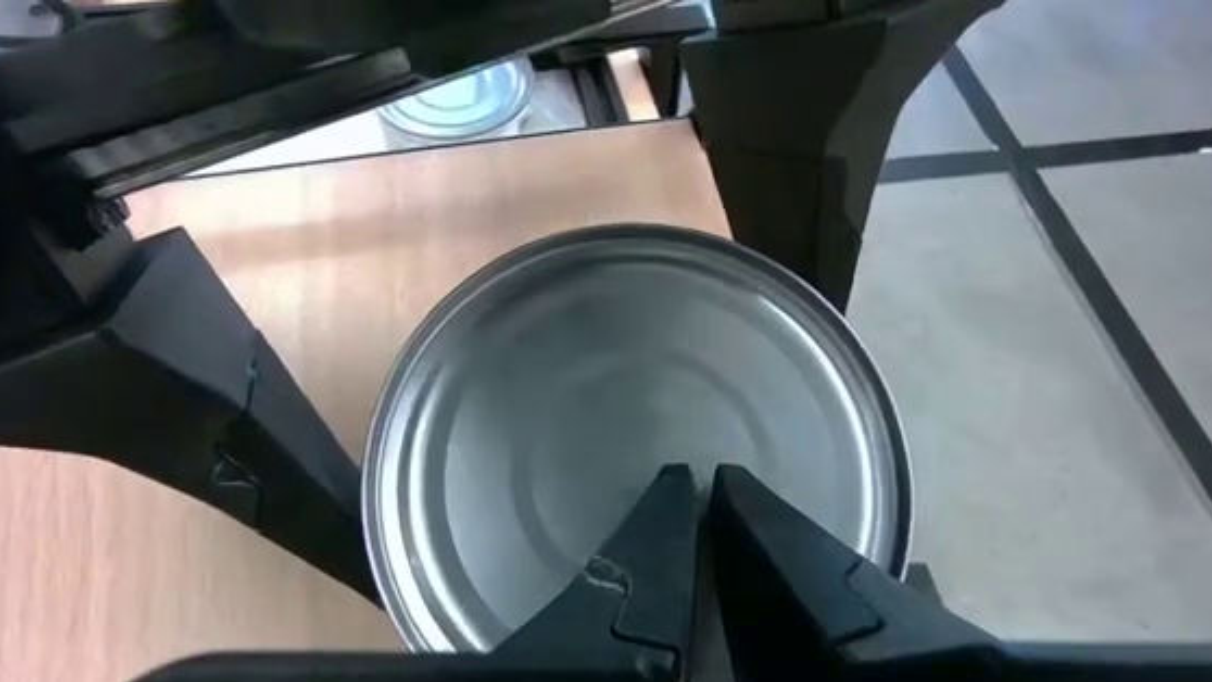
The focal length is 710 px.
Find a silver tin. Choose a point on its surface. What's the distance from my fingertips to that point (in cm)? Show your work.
Where the fingertips would meet: pixel (720, 510), depth ≈ 10.9 cm
Silver tin: pixel (633, 350), depth ≈ 11.6 cm
Forward = object depth − fingertip depth = 11.6 − 10.9 = 0.7 cm
Right of the fingertips ≈ -1.4 cm
Down from the fingertips ≈ -2.5 cm
Distance = √(forward² + right² + down²) = √(0.7² + (-1.4)² + (-2.5)²) = 2.9 cm
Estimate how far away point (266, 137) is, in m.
0.092
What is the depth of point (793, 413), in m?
0.117
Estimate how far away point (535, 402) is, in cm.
11.3
